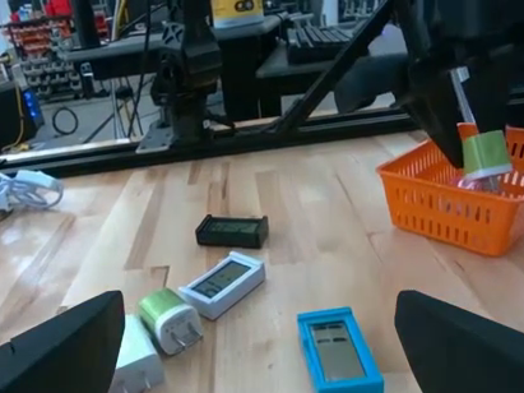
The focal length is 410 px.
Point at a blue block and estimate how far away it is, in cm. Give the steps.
Position in the image: (358, 391)
Opposite edges: (307, 366), (369, 350)
Span in pixels = sqrt((369 - 307)**2 + (366 - 350)**2) = 64 px
True span ~ 3.6 cm
Depth = focal length * true span / span in pixels = 410 * 3.6 / 64 = 23.1 cm
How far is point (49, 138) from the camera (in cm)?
391.8
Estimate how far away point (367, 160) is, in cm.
51.6
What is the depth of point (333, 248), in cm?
35.6
